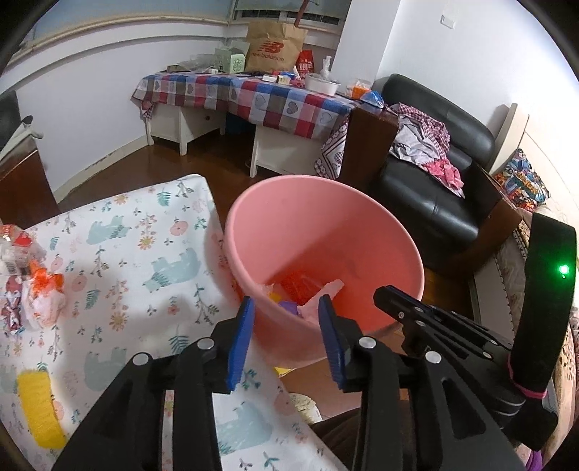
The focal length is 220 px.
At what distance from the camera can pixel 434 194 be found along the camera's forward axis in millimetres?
787

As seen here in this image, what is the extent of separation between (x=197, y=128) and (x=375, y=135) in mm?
1109

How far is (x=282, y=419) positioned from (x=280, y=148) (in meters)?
1.073

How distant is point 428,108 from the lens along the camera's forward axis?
89.4cm

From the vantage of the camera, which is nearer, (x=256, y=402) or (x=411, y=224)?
(x=256, y=402)

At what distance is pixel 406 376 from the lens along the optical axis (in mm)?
62

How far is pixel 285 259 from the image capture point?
38.8 centimetres

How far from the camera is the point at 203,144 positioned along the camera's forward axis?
136.8cm

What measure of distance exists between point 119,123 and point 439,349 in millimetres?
1675

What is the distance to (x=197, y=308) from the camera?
0.605ft

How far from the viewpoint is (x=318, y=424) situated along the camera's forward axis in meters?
0.355

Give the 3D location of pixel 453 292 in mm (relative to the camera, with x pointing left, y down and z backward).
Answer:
(-861, 242, -907)

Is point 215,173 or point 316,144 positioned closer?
point 316,144

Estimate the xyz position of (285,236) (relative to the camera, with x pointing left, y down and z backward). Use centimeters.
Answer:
(0.3, -1.5, -34.5)

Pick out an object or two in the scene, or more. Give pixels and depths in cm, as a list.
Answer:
- chequered table (253,98): 82.2 cm
- pink bucket (326,217): 33.6 cm
- floral tablecloth (127,261): 19.7 cm

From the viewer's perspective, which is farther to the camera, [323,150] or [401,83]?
[401,83]

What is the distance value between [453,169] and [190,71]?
1.621 metres

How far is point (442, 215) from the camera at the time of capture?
0.766m
